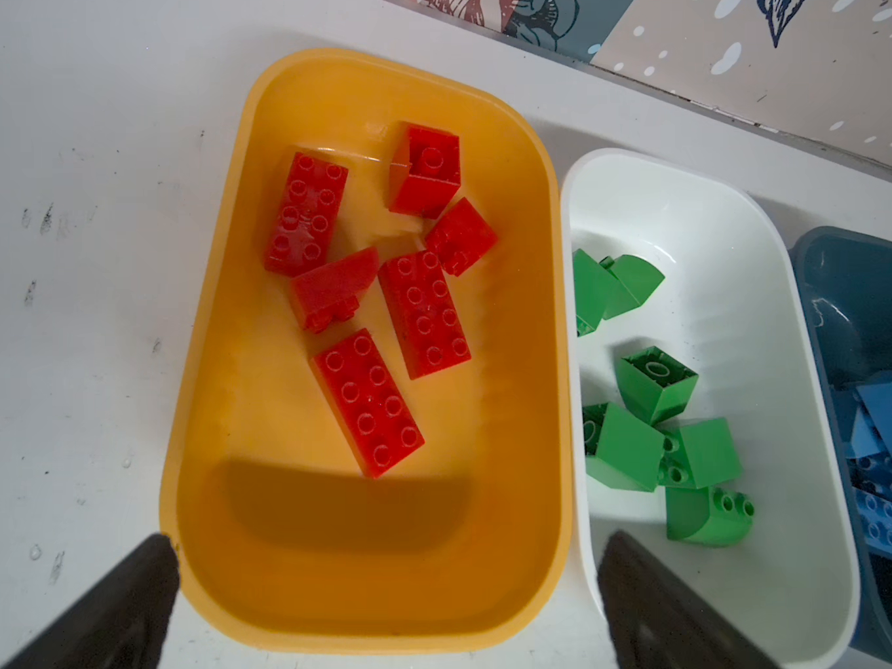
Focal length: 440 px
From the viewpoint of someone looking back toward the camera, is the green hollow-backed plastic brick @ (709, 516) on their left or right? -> left
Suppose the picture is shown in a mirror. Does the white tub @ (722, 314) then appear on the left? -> yes
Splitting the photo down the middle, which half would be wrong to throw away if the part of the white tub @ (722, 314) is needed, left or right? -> right
